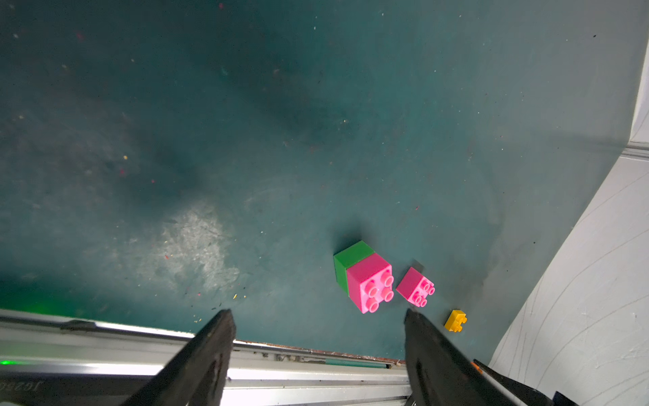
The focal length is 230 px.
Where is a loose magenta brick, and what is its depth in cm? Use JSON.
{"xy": [415, 287], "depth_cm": 25.6}
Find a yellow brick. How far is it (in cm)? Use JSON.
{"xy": [455, 319], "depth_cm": 37.3}
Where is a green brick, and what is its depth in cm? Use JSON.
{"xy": [353, 254], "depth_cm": 19.7}
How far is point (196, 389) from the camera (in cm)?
7.2
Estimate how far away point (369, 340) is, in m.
0.276
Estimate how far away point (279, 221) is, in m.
0.164
